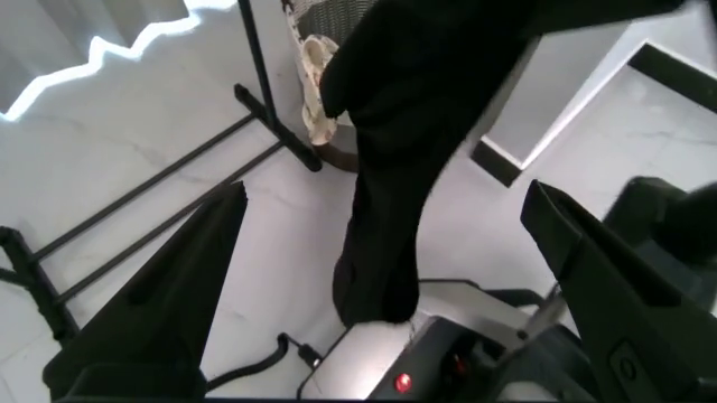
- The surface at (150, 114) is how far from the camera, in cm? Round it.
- 112 centimetres
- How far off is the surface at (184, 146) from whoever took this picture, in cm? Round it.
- 108 centimetres
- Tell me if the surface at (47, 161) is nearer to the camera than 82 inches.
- Yes
